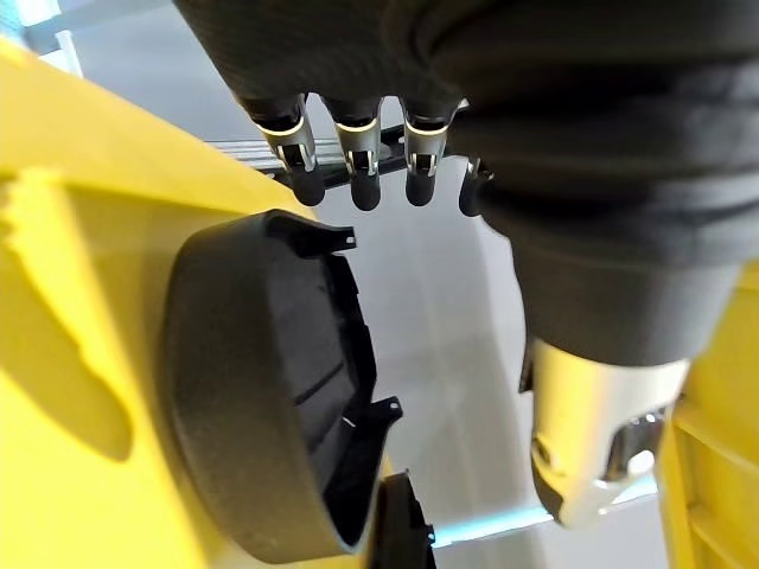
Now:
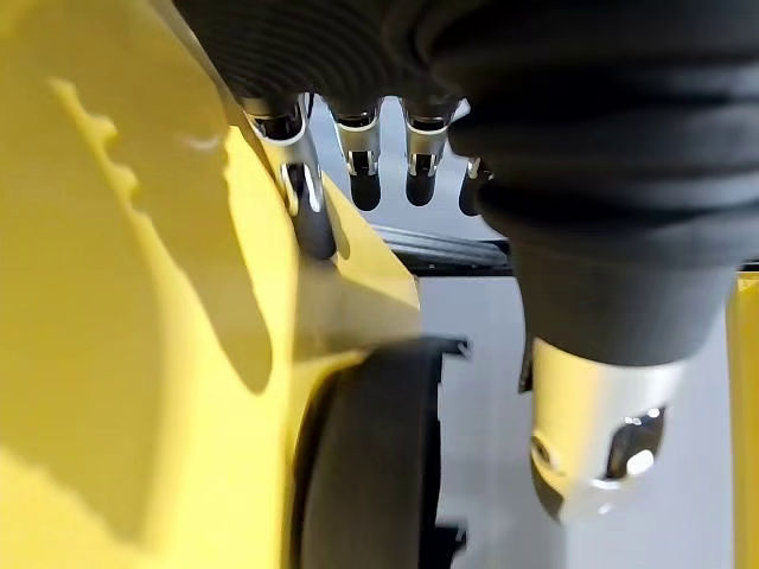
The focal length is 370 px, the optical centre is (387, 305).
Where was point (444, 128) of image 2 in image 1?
on the gripper
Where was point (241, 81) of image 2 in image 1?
on the gripper
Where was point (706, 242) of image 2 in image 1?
on the gripper
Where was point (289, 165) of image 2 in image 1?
moved
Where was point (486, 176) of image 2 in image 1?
on the gripper
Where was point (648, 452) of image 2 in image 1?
on the gripper
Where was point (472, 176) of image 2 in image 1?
on the gripper
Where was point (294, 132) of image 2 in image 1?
on the gripper
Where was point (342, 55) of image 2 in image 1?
on the gripper
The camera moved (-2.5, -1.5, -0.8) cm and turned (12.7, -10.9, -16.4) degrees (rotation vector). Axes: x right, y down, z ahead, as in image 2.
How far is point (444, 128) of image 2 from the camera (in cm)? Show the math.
Same point in image 1: it moves with the camera, so can't triangulate
Depth by eye ≈ 14.1 cm
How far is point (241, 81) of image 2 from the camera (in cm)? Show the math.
Same point in image 1: it moves with the camera, so can't triangulate
Depth by eye ≈ 9.1 cm
